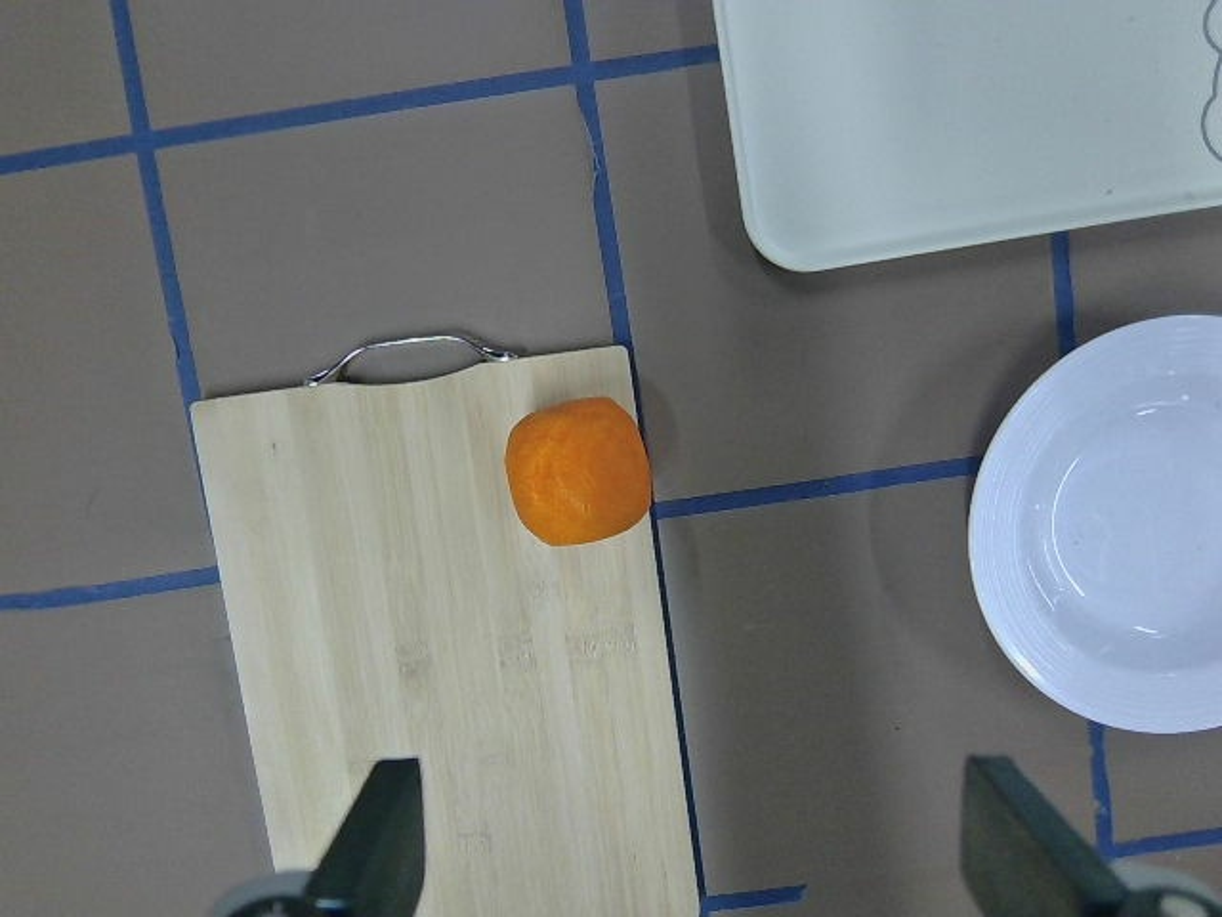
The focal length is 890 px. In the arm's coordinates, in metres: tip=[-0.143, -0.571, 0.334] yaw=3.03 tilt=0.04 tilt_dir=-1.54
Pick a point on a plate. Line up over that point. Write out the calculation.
Plate: pixel (1096, 501)
Spot straight below the gripper: (647, 523)
Offset right in the image ≈ 0.247 m
Offset up in the image ≈ 0.007 m
Image right, in the arm's axes = (cos(yaw), sin(yaw)) = (cos(3.03), sin(3.03)) = (-0.994, 0.111)
Image up, in the arm's axes = (-sin(yaw), cos(yaw)) = (-0.111, -0.994)
Move = offset right * image right + offset up * image up = 0.247 * (-0.994, 0.111) + 0.007 * (-0.111, -0.994) = (-0.246, 0.020) m
New position = tip + move = (-0.143, -0.571) + (-0.246, 0.020) = (-0.389, -0.551) m
Distance to move = sqrt((-0.246)^2 + 0.020^2) = 0.247 m
Lined up to begin with (within 0.02 m)? 0.247 >= 0.02, so no
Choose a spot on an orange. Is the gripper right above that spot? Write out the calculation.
Orange: pixel (575, 453)
Spot straight below the gripper: (647, 523)
Offset right in the image ≈ -0.034 m
Offset up in the image ≈ 0.044 m
Image right, in the arm's axes = (cos(yaw), sin(yaw)) = (cos(3.03), sin(3.03)) = (-0.994, 0.111)
Image up, in the arm's axes = (-sin(yaw), cos(yaw)) = (-0.111, -0.994)
Move = offset right * image right + offset up * image up = -0.034 * (-0.994, 0.111) + 0.044 * (-0.111, -0.994) = (0.029, -0.048) m
New position = tip + move = (-0.143, -0.571) + (0.029, -0.048) = (-0.114, -0.619) m
Distance to move = sqrt(0.029^2 + (-0.048)^2) = 0.056 m
Lined up (within 0.02 m)? 0.056 >= 0.02, so no
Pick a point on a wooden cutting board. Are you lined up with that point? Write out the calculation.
Wooden cutting board: pixel (405, 625)
Spot straight below the gripper: (647, 523)
Offset right in the image ≈ -0.136 m
Offset up in the image ≈ -0.053 m
Image right, in the arm's axes = (cos(yaw), sin(yaw)) = (cos(3.03), sin(3.03)) = (-0.994, 0.111)
Image up, in the arm's axes = (-sin(yaw), cos(yaw)) = (-0.111, -0.994)
Move = offset right * image right + offset up * image up = -0.136 * (-0.994, 0.111) + (-0.053) * (-0.111, -0.994) = (0.141, 0.038) m
New position = tip + move = (-0.143, -0.571) + (0.141, 0.038) = (-0.002, -0.533) m
Distance to move = sqrt(0.141^2 + 0.038^2) = 0.146 m
Lined up (within 0.02 m)? 0.146 >= 0.02, so no
